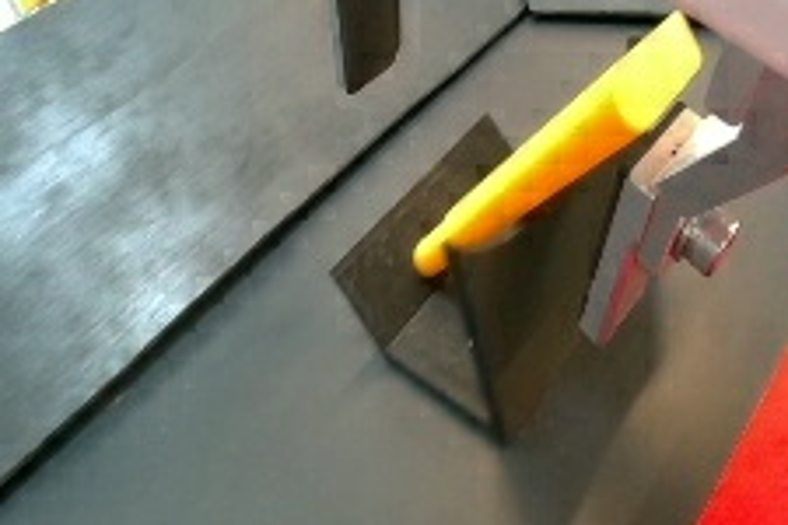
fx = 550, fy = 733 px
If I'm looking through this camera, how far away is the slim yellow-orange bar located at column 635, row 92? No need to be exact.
Around 0.15 metres

